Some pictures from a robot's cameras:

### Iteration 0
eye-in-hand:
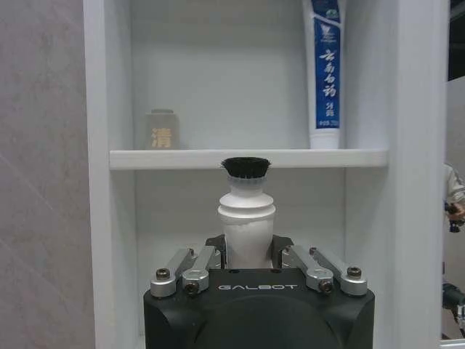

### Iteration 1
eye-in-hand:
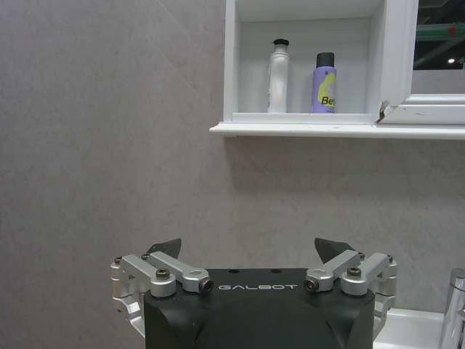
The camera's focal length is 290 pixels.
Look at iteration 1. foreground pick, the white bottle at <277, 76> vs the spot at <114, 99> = white bottle at <277, 76>
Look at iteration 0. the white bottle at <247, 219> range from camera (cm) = 18.5

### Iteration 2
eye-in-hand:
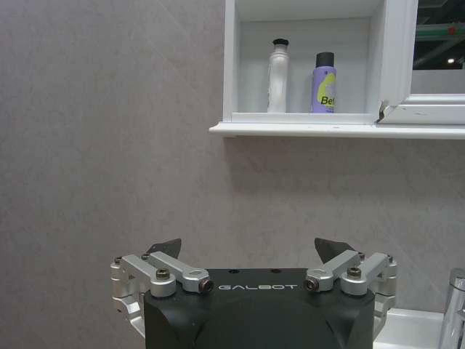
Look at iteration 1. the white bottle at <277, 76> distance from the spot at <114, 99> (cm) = 38.9
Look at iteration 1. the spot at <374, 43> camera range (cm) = 53.3
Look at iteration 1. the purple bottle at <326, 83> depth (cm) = 54.1
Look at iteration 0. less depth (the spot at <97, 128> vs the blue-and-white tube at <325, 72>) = spot at <97, 128>
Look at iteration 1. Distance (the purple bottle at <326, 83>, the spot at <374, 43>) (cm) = 11.6
